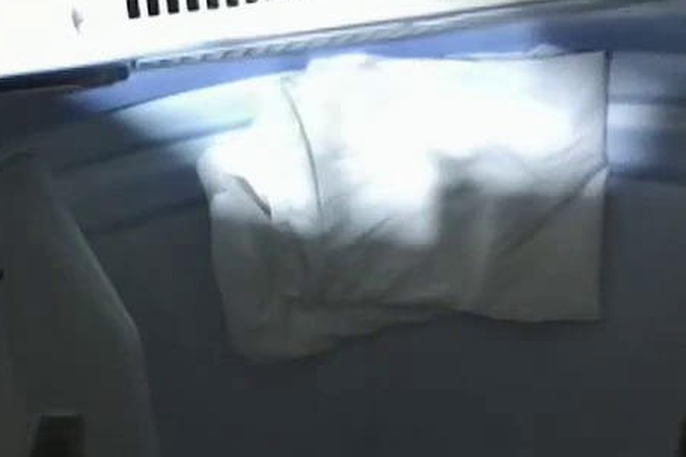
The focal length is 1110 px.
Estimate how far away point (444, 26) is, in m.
0.561
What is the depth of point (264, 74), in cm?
70.3
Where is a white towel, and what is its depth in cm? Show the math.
Pixel: (412, 213)
Edges: (210, 222), (607, 168)
Apparent size = √((607 - 210)² + (222 - 168)²) = 401 px
True size ≈ 26.6 cm
Depth = focal length · true size / apparent size = 1110 · 26.6 / 401 = 73.6 cm
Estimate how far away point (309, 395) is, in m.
0.831
